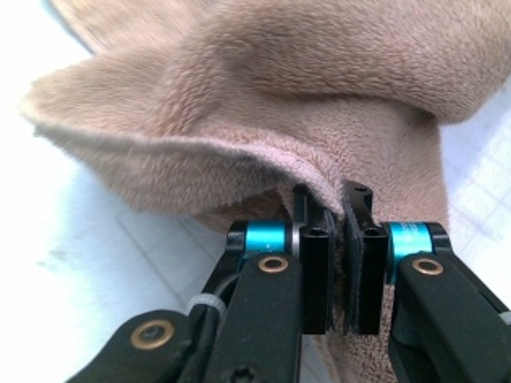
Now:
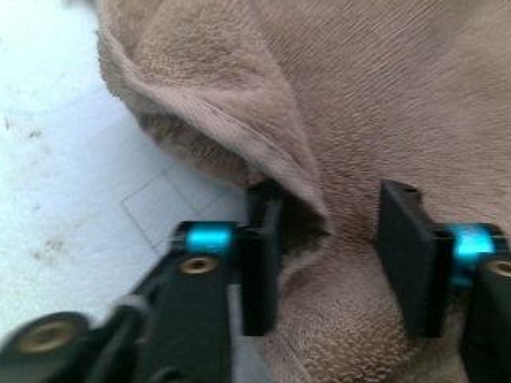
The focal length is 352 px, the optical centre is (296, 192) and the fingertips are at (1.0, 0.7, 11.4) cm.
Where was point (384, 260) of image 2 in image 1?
[343, 259]
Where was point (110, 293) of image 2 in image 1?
[108, 294]
